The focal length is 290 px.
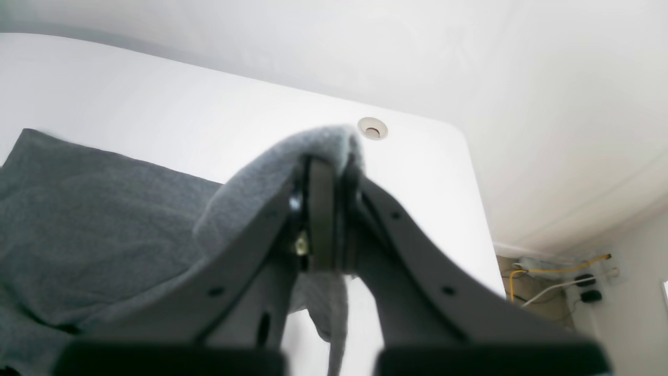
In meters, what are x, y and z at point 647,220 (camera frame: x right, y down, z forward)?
(1.154, 0.119, 1.033)

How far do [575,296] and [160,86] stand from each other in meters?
1.722

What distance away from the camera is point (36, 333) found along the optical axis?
0.275 m

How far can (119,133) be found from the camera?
1.492 ft

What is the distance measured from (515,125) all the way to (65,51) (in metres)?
1.001

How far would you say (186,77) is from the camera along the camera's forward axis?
56.3cm

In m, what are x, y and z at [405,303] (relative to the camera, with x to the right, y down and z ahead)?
(0.017, 0.028, 0.069)

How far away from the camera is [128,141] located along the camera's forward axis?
1.478 feet

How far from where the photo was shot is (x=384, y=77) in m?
0.648

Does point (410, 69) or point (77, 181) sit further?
point (410, 69)

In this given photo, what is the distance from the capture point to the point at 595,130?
2.396 ft

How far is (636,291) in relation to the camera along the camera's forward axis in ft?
3.445

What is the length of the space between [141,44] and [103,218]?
462mm

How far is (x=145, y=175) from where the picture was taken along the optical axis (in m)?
0.417

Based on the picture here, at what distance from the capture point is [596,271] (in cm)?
119.4

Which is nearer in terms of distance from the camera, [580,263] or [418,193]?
[418,193]

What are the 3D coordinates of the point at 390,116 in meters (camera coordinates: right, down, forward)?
(0.123, -0.159, 0.629)

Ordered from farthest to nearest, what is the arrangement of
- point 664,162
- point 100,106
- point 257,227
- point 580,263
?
point 580,263 > point 664,162 > point 100,106 > point 257,227

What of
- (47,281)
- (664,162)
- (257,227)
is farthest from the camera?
(664,162)

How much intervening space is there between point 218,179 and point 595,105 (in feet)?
2.784

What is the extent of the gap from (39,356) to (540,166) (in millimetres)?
1095

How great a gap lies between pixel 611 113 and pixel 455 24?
0.476 metres

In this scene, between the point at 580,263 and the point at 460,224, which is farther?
the point at 580,263
